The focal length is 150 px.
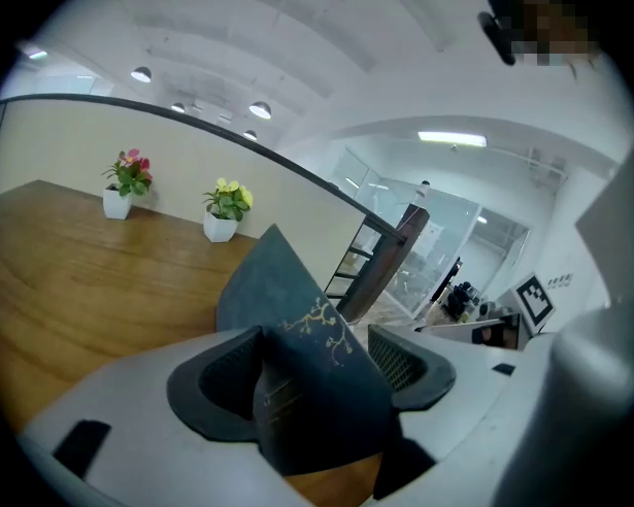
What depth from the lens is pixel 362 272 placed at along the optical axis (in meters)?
1.043

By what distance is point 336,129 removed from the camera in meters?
2.140

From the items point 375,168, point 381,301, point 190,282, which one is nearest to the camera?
point 190,282

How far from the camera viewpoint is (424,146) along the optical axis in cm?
253.5

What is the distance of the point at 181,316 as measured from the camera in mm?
155

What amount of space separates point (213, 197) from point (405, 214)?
1.227 metres

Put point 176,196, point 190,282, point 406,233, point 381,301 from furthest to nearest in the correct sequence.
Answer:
point 381,301
point 406,233
point 176,196
point 190,282

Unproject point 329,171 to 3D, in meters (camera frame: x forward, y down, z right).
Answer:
(3.117, -1.776, 0.268)

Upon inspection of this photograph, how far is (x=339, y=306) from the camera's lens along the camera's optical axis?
1.135 metres

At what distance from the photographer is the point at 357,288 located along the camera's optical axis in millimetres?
1076

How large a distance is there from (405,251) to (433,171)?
274.3cm

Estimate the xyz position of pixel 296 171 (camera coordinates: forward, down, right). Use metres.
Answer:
(0.455, -0.260, -0.065)

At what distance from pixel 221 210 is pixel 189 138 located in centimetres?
23.0

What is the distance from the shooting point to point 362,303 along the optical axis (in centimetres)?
124.4

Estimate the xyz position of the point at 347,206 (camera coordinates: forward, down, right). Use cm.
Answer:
(60.7, -19.0, 12.5)

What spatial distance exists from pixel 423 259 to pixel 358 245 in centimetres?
232.7

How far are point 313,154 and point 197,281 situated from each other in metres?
3.533

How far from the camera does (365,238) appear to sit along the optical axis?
98.4cm

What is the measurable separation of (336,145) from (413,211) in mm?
2699

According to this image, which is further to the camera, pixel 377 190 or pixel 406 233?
pixel 377 190

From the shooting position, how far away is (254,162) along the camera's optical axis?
387 millimetres

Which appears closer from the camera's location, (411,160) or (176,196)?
(176,196)

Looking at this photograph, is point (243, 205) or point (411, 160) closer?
point (243, 205)
